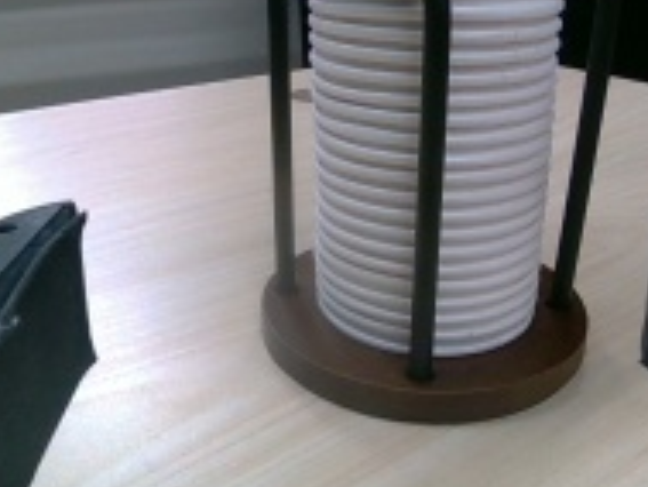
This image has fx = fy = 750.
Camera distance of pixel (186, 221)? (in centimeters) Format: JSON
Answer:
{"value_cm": 33.6}
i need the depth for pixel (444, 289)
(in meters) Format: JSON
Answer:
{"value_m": 0.213}
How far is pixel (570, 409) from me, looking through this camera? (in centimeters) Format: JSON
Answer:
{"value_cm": 22.2}
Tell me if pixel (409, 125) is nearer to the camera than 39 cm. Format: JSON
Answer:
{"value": true}
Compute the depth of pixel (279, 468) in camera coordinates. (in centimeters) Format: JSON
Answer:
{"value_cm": 19.6}
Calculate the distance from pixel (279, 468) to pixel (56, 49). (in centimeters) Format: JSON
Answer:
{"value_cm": 153.3}
